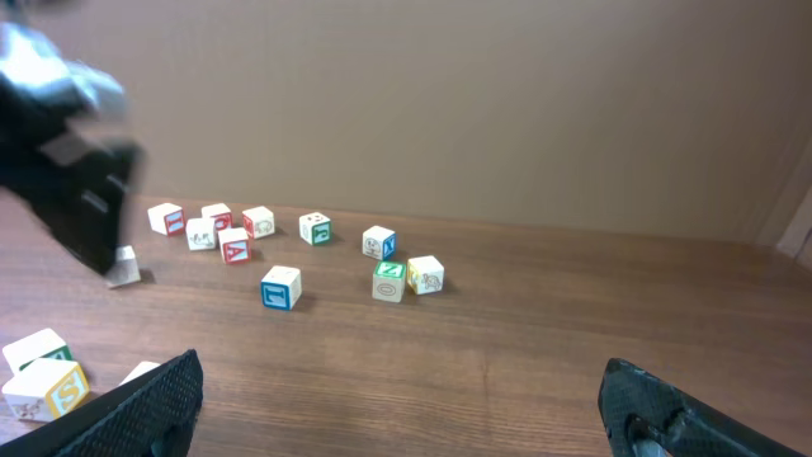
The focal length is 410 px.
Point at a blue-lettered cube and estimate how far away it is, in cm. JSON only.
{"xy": [378, 240], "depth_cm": 50.5}
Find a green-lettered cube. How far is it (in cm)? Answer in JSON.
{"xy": [390, 271], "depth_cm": 43.5}
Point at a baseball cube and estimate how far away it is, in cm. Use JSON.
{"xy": [426, 272], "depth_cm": 44.2}
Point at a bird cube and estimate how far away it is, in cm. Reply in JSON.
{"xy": [281, 286], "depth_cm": 40.4}
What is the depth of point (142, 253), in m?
0.49
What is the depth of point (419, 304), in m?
0.43
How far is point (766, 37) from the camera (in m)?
0.51
